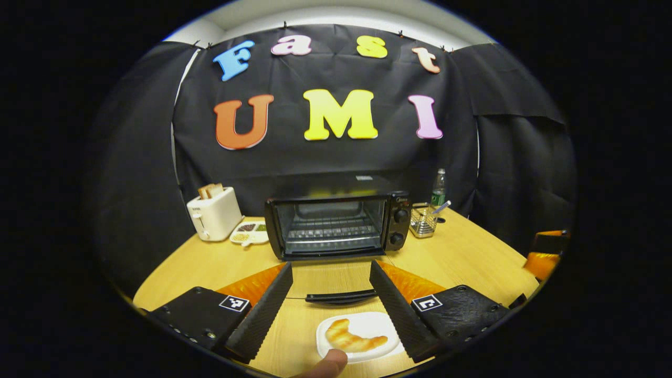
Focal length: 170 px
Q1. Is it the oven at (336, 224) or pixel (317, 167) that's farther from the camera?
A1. I'd go with pixel (317, 167).

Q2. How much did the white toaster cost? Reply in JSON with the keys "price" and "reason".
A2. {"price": null, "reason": "The price can't be told from the photo."}

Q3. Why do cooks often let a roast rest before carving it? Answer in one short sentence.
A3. Resting lets the juices settle back through the meat, so less runs out when it's cut.

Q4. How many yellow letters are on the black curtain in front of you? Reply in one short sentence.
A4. There are two yellow letters on the curtain.

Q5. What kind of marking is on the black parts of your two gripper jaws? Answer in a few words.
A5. Black-and-white square tags

